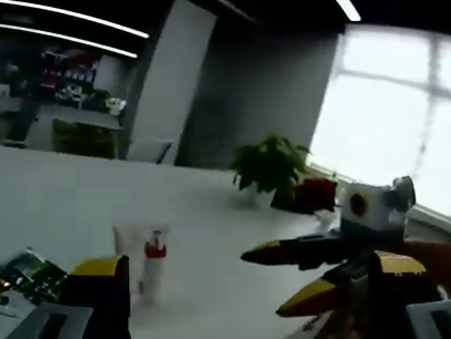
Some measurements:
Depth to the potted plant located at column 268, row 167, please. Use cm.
Relative to the camera, the potted plant located at column 268, row 167 sits at a depth of 108.3 cm.

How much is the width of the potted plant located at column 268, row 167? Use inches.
From the image, the width of the potted plant located at column 268, row 167 is estimated at 12.9 in.

